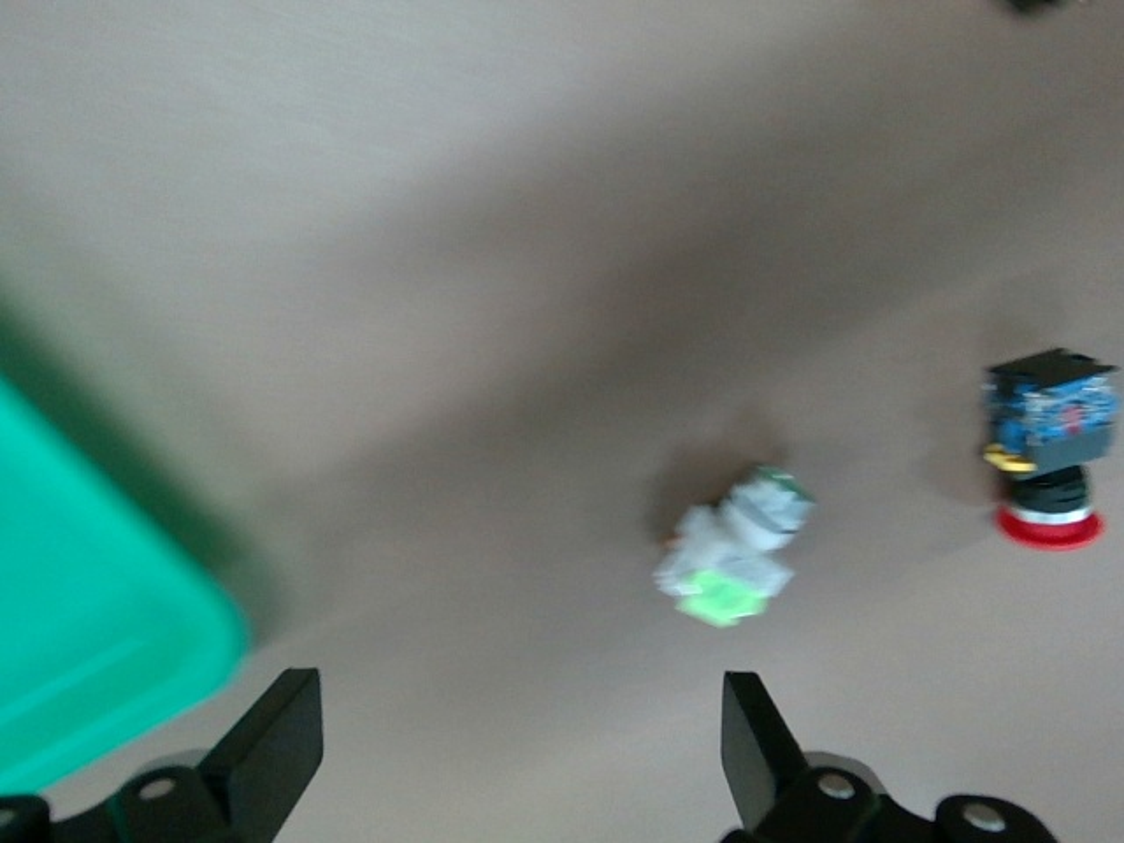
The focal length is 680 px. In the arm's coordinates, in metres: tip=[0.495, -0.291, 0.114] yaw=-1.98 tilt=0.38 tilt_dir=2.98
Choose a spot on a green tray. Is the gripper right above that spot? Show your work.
Green tray: at (123, 636)
Spot straight below the gripper: (509, 454)
Error right in the picture ≈ -0.167 m
Error up in the picture ≈ -0.072 m
Picture right, in the arm's axes = (cos(yaw), sin(yaw)) = (cos(-1.98), sin(-1.98)) = (-0.398, -0.917)
Picture up, in the arm's axes = (-sin(yaw), cos(yaw)) = (0.917, -0.398)
Move = error right · picture right + error up · picture up = -0.167 · (-0.398, -0.917) + (-0.072) · (0.917, -0.398) = (0.000, 0.182) m
New position = tip + move = (0.495, -0.291) + (0.000, 0.182) = (0.495, -0.109) m
Length of the move = √(0.000² + 0.182²) = 0.182 m
Lined up (within 0.02 m)? 0.182 ≥ 0.02, so no
